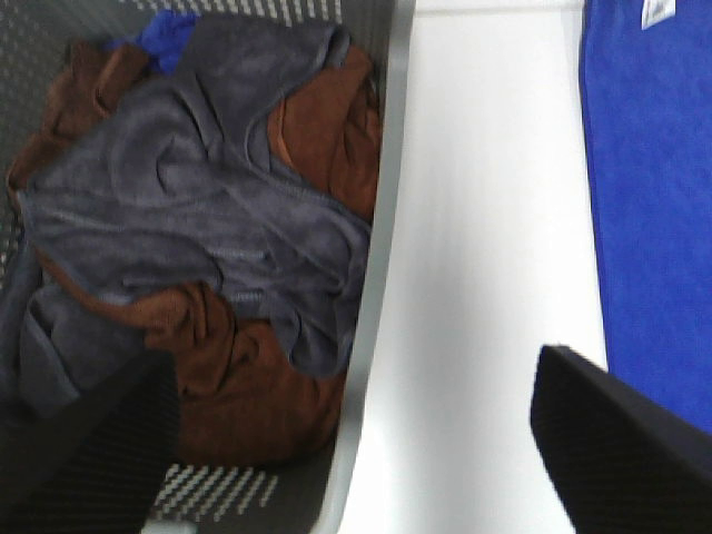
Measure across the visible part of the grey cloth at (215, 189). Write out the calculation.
Real size ~ 20.7 cm
Edges: (182, 282), (275, 23)
Apparent size = sqrt((275 - 182)**2 + (282 - 23)**2) = 275 px
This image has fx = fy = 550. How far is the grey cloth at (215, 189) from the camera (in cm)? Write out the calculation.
Depth = focal length * real size / apparent size = 550 * 20.7 / 275 = 41.4 cm
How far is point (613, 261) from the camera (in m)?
0.430
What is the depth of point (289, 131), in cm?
39.2
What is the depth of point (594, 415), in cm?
9.5
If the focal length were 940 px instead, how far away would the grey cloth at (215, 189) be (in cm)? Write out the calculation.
Depth = focal length * real size / apparent size = 940 * 20.7 / 275 = 70.8 cm
